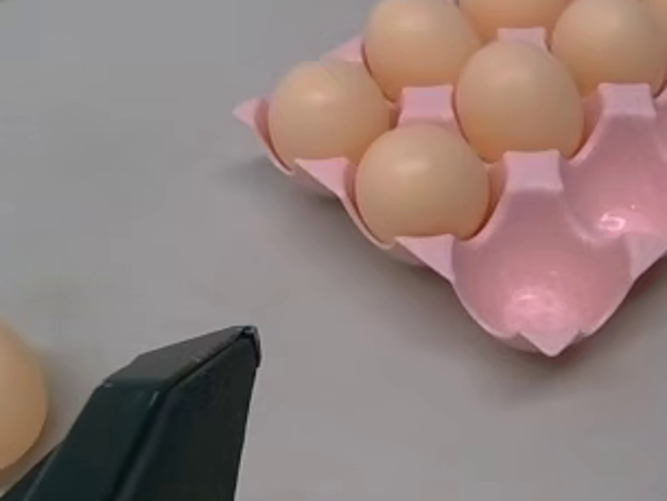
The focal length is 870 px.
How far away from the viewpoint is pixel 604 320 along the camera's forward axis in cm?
24.5

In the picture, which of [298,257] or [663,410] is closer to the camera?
[663,410]

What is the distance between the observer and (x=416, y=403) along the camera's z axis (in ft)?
0.751

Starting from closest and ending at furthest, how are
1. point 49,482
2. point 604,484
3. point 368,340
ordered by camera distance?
point 49,482, point 604,484, point 368,340

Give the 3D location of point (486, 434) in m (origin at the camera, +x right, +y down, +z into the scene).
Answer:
(0.040, 0.048, 0.220)

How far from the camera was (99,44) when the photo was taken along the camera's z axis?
0.353 metres

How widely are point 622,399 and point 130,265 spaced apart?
149mm

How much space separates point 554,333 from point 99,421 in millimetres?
157

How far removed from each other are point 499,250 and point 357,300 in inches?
1.76

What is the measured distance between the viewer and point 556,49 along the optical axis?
0.920ft

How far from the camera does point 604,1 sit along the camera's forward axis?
10.81 inches

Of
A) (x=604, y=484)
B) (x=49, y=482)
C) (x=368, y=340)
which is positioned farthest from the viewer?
(x=368, y=340)

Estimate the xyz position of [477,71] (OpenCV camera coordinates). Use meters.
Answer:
(0.043, -0.054, 0.259)

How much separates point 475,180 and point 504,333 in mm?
47

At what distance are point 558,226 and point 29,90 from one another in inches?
7.93

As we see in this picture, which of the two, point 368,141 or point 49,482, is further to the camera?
point 368,141

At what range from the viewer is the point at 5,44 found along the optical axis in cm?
35.6

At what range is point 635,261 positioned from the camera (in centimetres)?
22.3

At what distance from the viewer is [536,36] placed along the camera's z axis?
0.291m

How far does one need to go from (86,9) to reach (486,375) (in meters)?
0.236

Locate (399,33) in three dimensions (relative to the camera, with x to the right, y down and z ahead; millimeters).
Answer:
(22, -69, 282)

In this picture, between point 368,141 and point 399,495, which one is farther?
point 368,141

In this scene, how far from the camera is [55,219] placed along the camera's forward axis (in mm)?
285
